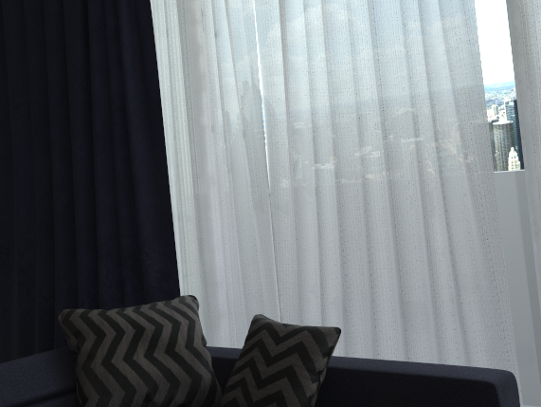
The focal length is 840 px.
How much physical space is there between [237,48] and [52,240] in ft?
5.65

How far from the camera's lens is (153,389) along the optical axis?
10.5ft

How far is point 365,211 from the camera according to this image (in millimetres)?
3723

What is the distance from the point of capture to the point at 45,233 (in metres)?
4.93

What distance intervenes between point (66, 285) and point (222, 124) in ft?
4.63

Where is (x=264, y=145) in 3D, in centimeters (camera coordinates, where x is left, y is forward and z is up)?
(3, 403, 28)

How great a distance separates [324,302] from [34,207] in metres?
2.05

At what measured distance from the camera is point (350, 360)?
10.4 ft

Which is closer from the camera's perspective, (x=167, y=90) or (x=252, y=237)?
(x=252, y=237)

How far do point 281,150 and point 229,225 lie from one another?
19.4 inches

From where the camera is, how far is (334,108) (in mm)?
3744

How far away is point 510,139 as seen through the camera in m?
3.44

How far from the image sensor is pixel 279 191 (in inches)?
158

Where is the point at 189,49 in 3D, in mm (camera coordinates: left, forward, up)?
(418, 4239, 788)

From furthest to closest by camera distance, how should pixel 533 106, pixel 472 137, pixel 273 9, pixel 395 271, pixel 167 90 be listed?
1. pixel 167 90
2. pixel 273 9
3. pixel 395 271
4. pixel 472 137
5. pixel 533 106

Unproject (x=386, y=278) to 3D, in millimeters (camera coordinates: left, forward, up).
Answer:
(-501, 3732, -321)

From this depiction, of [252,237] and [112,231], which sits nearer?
[252,237]

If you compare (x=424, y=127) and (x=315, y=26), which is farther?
(x=315, y=26)

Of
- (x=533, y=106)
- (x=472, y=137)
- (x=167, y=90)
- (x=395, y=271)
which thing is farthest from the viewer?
(x=167, y=90)

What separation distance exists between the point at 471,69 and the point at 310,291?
126cm

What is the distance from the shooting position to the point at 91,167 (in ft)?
15.4

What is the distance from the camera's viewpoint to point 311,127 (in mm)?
3915

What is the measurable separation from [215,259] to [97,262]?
83 cm
